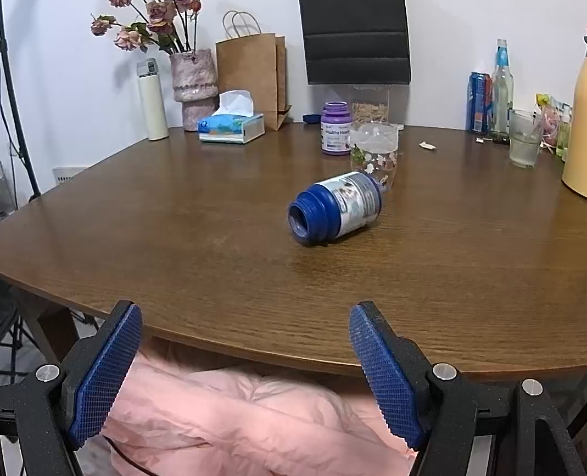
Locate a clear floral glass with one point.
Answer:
(375, 153)

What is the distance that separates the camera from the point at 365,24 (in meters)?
0.657

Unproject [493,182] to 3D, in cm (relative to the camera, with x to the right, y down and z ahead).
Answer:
(35.4, -8.8, 51.2)

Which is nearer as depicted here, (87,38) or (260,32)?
(260,32)

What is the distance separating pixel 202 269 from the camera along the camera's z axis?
34.5 cm

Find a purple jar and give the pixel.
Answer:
(334,128)

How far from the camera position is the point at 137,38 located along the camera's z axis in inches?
28.74

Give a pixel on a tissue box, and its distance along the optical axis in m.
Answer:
(231, 126), 0.740 m

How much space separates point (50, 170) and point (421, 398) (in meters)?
1.759

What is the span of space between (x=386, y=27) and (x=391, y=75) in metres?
0.118

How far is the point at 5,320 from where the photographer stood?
798mm

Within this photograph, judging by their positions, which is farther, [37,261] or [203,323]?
[37,261]

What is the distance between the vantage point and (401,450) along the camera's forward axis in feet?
0.762

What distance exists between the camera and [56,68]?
3.335 ft

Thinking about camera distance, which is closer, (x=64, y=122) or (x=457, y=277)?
(x=457, y=277)

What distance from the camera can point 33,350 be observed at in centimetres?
105.0

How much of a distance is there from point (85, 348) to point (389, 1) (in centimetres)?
82.6

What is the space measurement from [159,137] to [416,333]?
2.823ft

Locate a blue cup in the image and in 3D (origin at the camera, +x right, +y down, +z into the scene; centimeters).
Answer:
(334, 209), at (4.3, -3.0, 35.1)

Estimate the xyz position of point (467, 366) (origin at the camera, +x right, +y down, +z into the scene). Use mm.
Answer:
(135, 98, 220)

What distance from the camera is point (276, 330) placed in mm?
269

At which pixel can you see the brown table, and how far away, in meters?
[196,258], 0.363 meters
